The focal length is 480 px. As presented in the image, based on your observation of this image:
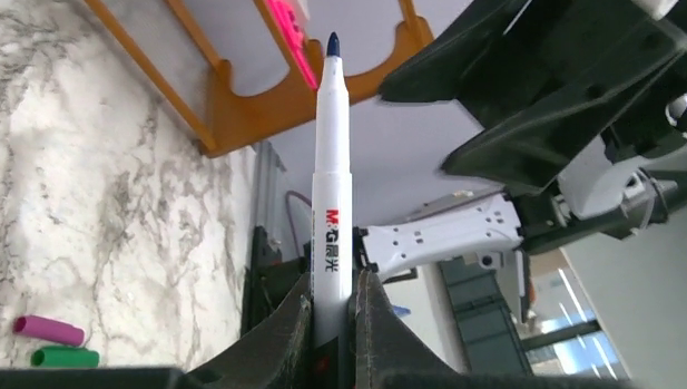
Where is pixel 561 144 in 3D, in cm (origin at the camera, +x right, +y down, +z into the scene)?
(11.5, -2.6, 25.2)

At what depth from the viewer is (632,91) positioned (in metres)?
0.233

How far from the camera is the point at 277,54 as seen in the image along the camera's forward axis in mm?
737

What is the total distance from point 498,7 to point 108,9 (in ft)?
1.227

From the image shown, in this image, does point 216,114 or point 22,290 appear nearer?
point 22,290

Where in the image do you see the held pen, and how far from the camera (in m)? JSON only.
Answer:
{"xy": [331, 194], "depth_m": 0.118}

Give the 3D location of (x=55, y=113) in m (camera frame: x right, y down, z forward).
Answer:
(-0.221, -0.062, 0.380)

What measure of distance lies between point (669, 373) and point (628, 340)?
0.821 feet

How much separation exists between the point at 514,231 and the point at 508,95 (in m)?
0.336

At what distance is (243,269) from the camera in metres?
0.602

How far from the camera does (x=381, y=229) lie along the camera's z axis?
0.587m

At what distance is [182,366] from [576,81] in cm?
37.3

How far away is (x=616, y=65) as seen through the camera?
0.742 feet

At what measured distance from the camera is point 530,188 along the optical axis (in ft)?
0.894

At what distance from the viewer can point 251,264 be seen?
2.070 feet

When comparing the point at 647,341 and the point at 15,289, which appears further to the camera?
the point at 647,341

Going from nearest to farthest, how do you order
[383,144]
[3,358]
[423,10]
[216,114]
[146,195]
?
[3,358] < [146,195] < [216,114] < [423,10] < [383,144]

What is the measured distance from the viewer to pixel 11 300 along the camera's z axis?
0.286 meters
